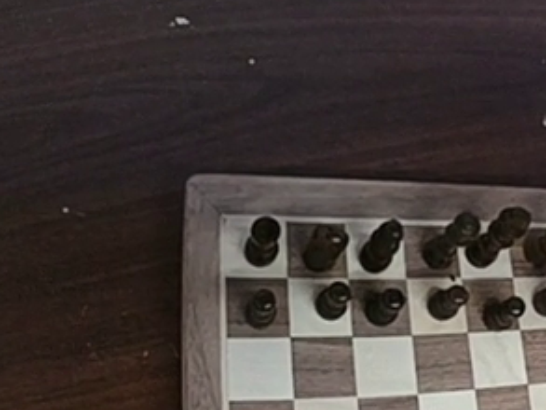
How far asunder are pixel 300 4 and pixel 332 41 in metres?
0.037

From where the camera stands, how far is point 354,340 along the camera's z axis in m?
0.300

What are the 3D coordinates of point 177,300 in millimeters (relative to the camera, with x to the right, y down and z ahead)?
(-51, 50, 325)

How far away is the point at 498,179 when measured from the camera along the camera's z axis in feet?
1.220

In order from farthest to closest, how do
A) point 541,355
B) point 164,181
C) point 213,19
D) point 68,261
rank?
point 213,19
point 164,181
point 68,261
point 541,355

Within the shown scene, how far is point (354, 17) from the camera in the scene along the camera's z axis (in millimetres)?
409

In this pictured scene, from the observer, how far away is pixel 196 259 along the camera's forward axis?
1.012ft

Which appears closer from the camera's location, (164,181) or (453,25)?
(164,181)

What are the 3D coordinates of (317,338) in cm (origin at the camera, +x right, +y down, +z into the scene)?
(2.1, 6.4, 29.9)

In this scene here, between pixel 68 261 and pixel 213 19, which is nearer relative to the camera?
pixel 68 261

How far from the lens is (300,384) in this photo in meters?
0.289

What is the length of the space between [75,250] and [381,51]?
228 mm

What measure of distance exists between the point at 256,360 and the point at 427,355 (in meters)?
0.086

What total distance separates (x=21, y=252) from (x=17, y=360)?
0.190 feet

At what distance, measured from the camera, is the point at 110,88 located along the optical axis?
0.370 meters

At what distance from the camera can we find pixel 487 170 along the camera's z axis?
1.228ft

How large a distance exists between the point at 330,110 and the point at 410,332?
14.7 centimetres

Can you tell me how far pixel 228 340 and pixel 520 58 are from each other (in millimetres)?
284

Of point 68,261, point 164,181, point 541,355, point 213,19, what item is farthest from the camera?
point 213,19

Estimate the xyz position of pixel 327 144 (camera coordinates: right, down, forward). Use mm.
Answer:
(32, -36, 369)

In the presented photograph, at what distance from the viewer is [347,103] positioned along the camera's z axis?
38.2cm

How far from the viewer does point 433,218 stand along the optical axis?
32.9 centimetres

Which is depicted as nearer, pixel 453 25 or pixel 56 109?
pixel 56 109
